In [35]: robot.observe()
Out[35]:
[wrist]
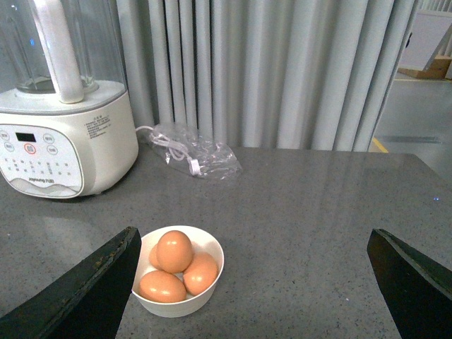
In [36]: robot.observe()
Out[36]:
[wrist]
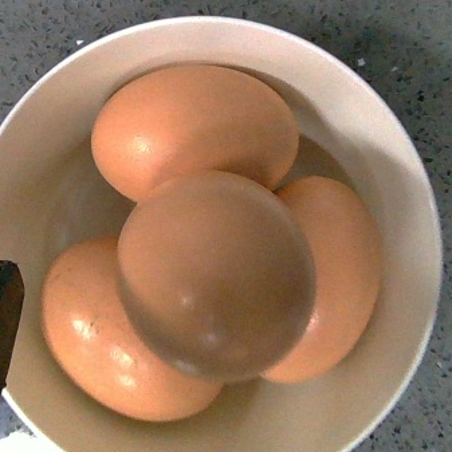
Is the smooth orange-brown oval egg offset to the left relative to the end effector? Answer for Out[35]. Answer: yes
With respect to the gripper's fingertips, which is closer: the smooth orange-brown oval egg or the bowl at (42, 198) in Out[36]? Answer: smooth orange-brown oval egg
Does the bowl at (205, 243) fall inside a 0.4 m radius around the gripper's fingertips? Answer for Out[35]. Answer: yes
